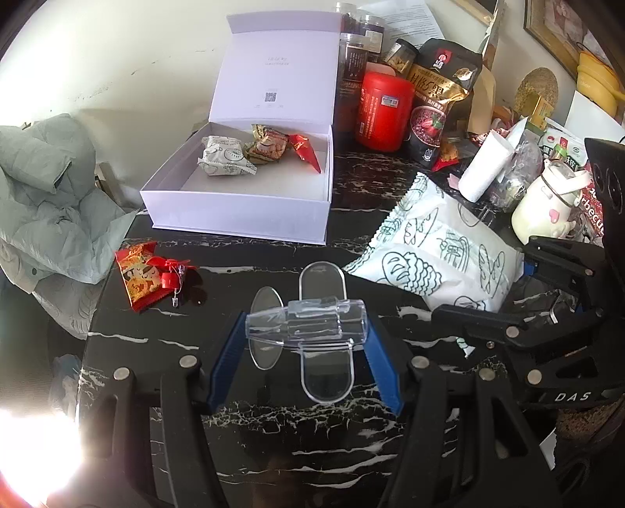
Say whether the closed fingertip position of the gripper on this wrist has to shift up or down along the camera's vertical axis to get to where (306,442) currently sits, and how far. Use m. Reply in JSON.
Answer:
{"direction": "down", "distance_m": 0.112}

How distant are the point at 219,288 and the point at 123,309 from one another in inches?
4.52

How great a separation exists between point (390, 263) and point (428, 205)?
42 mm

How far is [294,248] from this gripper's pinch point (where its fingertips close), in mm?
138

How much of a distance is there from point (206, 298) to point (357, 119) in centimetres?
42.0

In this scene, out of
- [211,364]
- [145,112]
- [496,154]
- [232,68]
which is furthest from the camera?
[145,112]

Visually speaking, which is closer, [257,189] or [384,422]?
[384,422]

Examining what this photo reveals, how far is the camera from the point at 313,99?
35.6 cm

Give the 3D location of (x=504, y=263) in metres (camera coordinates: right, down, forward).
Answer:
(0.109, 0.007, 0.099)

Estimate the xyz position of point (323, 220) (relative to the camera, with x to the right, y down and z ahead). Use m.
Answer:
(0.018, -0.031, 0.242)

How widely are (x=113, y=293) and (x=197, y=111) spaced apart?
21.69 inches

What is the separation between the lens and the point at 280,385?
0.559ft

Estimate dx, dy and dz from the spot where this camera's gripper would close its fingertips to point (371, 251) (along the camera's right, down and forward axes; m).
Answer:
(0.038, -0.034, 0.005)

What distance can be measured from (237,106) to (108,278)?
1.133 ft

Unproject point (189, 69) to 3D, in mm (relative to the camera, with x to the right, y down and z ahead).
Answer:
(-301, -469, 436)

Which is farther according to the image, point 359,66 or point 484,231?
point 359,66

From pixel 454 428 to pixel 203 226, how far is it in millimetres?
339

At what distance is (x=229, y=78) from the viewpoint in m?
0.35

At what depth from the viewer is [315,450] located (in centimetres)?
13.6

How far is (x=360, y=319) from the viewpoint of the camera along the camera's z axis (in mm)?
111

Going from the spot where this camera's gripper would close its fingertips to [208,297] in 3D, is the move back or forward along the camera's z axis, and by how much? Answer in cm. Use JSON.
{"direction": "forward", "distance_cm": 8.6}

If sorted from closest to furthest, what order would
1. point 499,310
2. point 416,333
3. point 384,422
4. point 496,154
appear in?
1. point 499,310
2. point 384,422
3. point 416,333
4. point 496,154

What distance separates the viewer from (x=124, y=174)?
2.098 ft

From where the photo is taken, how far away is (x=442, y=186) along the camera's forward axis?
1.248 feet

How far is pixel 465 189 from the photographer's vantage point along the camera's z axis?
359 mm

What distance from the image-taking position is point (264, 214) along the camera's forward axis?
241mm
